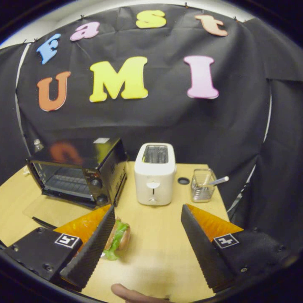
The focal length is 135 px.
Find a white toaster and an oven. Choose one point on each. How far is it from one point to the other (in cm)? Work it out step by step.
White toaster: at (155, 172), depth ~ 37.8 cm
Oven: at (80, 168), depth ~ 33.5 cm
Gap across the image ~ 20.4 cm
Depth gap = 37.8 - 33.5 = 4.3 cm
Straight-line distance = sqrt(gap across the image**2 + depth gap**2) = sqrt(20.4**2 + 4.3**2) = 20.8 cm
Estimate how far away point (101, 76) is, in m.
0.628
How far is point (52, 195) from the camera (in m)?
0.411
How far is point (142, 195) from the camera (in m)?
0.415
